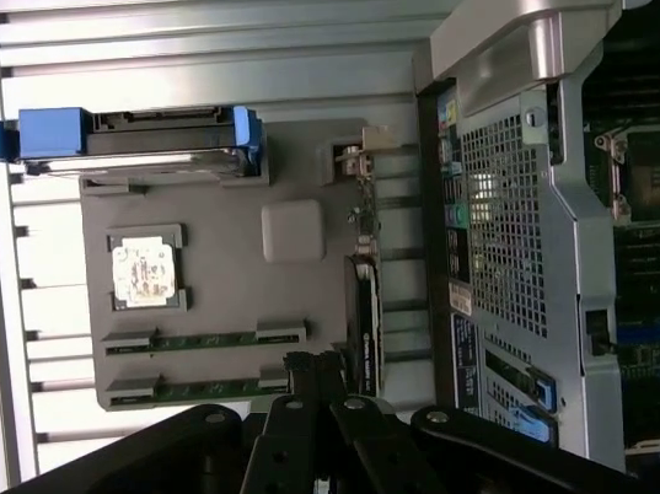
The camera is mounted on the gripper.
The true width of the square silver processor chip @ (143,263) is 4.4 cm.
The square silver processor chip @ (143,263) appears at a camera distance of 34.6 cm.
